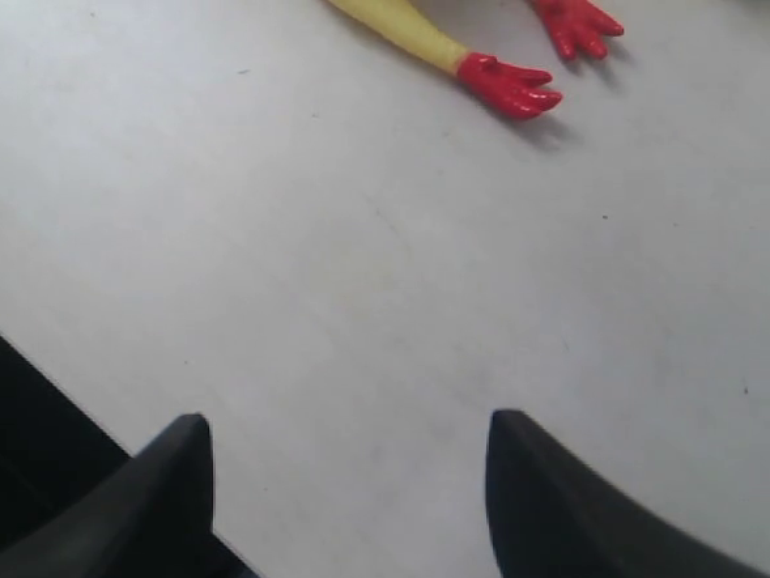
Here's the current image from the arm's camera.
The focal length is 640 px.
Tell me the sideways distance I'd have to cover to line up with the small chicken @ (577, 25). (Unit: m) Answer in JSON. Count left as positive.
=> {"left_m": -0.106}
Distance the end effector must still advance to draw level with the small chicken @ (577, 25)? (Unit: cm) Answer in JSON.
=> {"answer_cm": 21.4}
